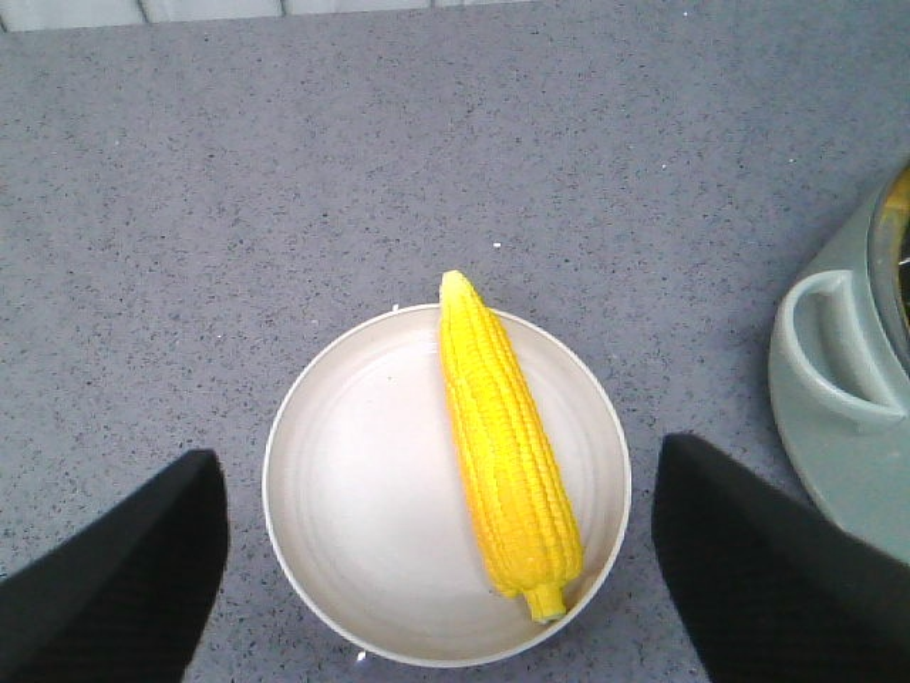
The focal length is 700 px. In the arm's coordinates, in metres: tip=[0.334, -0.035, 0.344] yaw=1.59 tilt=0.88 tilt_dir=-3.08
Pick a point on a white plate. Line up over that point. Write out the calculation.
White plate: at (367, 520)
Going straight down, the gripper lands at: (450, 626)
Error right in the image ≈ -0.045 m
Error up in the image ≈ 0.052 m
Image right, in the arm's axes = (cos(yaw), sin(yaw)) = (cos(1.59), sin(1.59)) = (-0.019, 1.000)
Image up, in the arm's axes = (-sin(yaw), cos(yaw)) = (-1.000, -0.019)
Move = error right · image right + error up · image up = -0.045 · (-0.019, 1.000) + 0.052 · (-1.000, -0.019) = (-0.051, -0.046) m
New position = tip + move = (0.334, -0.035) + (-0.051, -0.046) = (0.283, -0.081) m
Distance to move = √((-0.051)² + (-0.046)²) = 0.069 m
Lined up before the move (within 0.02 m)? 0.069 ≥ 0.02, so no
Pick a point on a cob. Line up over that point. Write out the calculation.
Cob: at (526, 530)
Going straight down, the gripper lands at: (450, 626)
Error right in the image ≈ 0.037 m
Error up in the image ≈ 0.038 m
Image right, in the arm's axes = (cos(yaw), sin(yaw)) = (cos(1.59), sin(1.59)) = (-0.019, 1.000)
Image up, in the arm's axes = (-sin(yaw), cos(yaw)) = (-1.000, -0.019)
Move = error right · image right + error up · image up = 0.037 · (-0.019, 1.000) + 0.038 · (-1.000, -0.019) = (-0.039, 0.036) m
New position = tip + move = (0.334, -0.035) + (-0.039, 0.036) = (0.295, 0.001) m
Distance to move = √((-0.039)² + 0.036²) = 0.053 m
Lined up before the move (within 0.02 m)? 0.053 ≥ 0.02, so no
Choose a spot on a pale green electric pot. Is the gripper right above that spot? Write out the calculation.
Pale green electric pot: at (839, 362)
Going straight down, the gripper lands at: (450, 626)
Error right in the image ≈ 0.175 m
Error up in the image ≈ 0.102 m
Image right, in the arm's axes = (cos(yaw), sin(yaw)) = (cos(1.59), sin(1.59)) = (-0.019, 1.000)
Image up, in the arm's axes = (-sin(yaw), cos(yaw)) = (-1.000, -0.019)
Move = error right · image right + error up · image up = 0.175 · (-0.019, 1.000) + 0.102 · (-1.000, -0.019) = (-0.105, 0.173) m
New position = tip + move = (0.334, -0.035) + (-0.105, 0.173) = (0.229, 0.138) m
Distance to move = √((-0.105)² + 0.173²) = 0.202 m
Lined up (within 0.02 m)? 0.202 ≥ 0.02, so no
